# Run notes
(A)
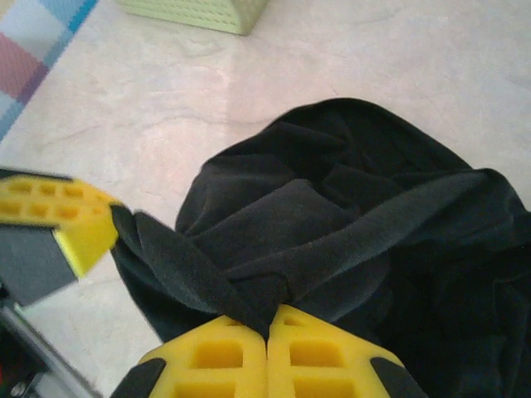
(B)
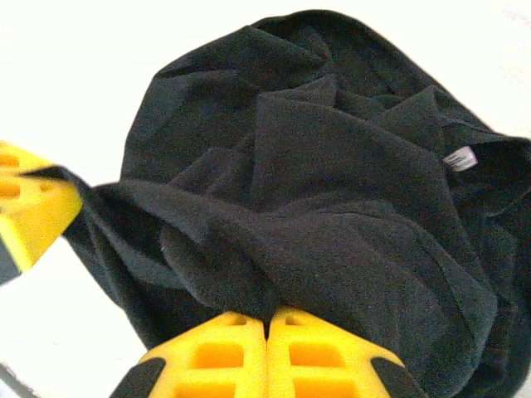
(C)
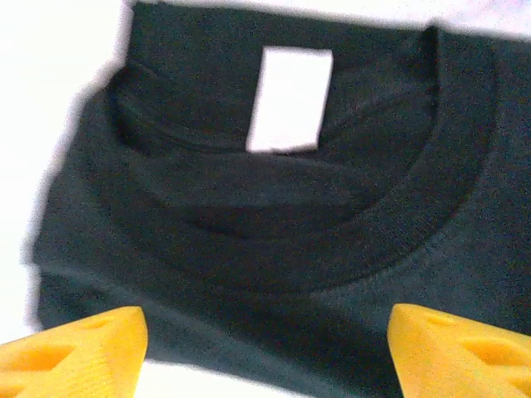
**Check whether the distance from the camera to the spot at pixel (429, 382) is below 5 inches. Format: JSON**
{"answer": true}

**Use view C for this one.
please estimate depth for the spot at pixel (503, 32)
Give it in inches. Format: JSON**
{"answer_in": 6.3}

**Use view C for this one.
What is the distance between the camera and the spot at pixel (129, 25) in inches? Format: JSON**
{"answer_in": 6.8}

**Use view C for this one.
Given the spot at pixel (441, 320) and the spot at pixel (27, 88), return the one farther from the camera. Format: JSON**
{"answer": "spot at pixel (27, 88)"}

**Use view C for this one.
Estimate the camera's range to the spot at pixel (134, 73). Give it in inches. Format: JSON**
{"answer_in": 6.7}

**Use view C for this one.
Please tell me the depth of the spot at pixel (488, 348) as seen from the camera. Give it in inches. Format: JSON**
{"answer_in": 2.8}

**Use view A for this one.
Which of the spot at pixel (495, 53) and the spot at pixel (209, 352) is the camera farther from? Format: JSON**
{"answer": "spot at pixel (495, 53)"}

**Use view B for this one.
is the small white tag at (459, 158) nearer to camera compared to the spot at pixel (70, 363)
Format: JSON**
{"answer": true}

